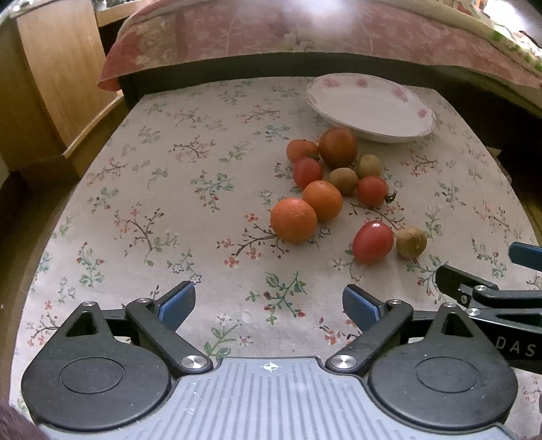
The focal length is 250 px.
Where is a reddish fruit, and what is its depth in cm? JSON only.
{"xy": [298, 149], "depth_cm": 24.1}
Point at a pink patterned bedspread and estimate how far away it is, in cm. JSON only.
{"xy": [168, 33], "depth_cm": 32.0}
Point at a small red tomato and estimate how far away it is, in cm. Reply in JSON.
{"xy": [307, 168], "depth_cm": 22.7}
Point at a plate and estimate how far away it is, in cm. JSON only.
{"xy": [379, 109], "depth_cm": 31.7}
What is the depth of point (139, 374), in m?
0.050
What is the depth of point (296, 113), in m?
0.323
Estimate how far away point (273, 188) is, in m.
0.243
